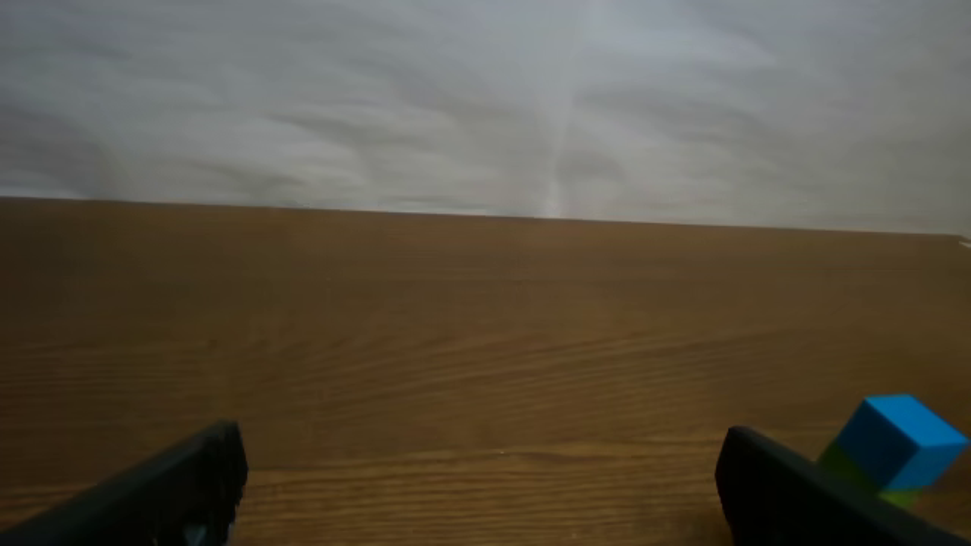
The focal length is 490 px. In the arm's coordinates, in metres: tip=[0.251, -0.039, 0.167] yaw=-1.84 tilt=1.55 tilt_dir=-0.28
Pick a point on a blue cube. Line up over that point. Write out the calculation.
Blue cube: at (898, 440)
Going straight down, the gripper lands: below the image
Gap right in the image ≈ 0.177 m
Gap up in the image ≈ 0.086 m
Image right, in the arm's axes = (cos(yaw), sin(yaw)) = (cos(-1.84), sin(-1.84)) = (-0.266, -0.964)
Image up, in the arm's axes = (-sin(yaw), cos(yaw)) = (0.964, -0.266)
Move = gap right × image right + gap up × image up = 0.177 × (-0.266, -0.964) + 0.086 × (0.964, -0.266) = (0.036, -0.194) m
Goal = tip + move = (0.251, -0.039) + (0.036, -0.194) = (0.287, -0.233) m
Distance to move = √(0.036² + (-0.194)²) = 0.197 m
Already lined up (within 0.02 m)? 0.197 ≥ 0.02, so no
